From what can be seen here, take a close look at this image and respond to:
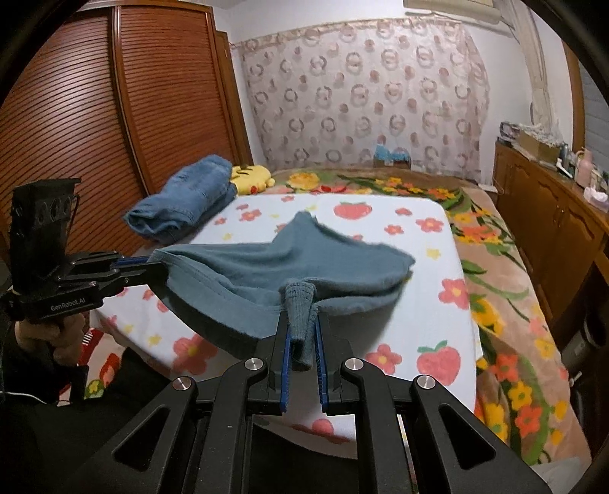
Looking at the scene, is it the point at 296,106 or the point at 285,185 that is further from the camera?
the point at 296,106

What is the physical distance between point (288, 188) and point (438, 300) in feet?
4.034

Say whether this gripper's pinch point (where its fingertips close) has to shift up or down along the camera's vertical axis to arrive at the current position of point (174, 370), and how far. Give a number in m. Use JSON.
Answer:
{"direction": "down", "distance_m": 0.093}

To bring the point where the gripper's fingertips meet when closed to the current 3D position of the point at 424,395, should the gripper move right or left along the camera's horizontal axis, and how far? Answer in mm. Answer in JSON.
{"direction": "right", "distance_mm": 36}

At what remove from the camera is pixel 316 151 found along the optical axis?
216.7cm

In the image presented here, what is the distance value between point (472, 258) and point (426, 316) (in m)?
0.554

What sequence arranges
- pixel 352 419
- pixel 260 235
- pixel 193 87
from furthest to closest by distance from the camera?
pixel 193 87, pixel 260 235, pixel 352 419

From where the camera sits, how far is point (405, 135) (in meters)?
1.769

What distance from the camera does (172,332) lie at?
30.4 cm

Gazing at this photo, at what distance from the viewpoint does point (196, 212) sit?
1.557ft

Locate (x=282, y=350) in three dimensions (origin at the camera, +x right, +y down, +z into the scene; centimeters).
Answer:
(-0.8, 3.2, 9.0)

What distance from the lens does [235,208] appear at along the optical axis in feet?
1.968

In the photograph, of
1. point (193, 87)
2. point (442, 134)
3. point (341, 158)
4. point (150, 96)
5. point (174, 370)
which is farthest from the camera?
point (341, 158)

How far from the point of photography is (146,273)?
0.193m

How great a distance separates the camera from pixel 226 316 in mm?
173

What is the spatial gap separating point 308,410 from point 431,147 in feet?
7.207

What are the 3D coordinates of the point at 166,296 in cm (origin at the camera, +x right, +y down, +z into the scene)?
(-12.5, 2.8, 19.9)

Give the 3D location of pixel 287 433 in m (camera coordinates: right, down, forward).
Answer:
(-0.015, 0.164, 0.201)

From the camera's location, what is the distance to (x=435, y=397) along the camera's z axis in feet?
0.197

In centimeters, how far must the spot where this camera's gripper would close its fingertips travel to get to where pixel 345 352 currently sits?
4.3

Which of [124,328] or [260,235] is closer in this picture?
[124,328]

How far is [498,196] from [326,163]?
5.268ft

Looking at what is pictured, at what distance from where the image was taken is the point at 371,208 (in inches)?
19.87

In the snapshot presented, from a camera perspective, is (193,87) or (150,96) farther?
(193,87)

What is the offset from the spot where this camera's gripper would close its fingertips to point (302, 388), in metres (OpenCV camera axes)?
(-0.002, 0.086, 0.095)

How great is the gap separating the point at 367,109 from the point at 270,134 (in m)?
1.000

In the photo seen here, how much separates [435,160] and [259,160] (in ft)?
5.789
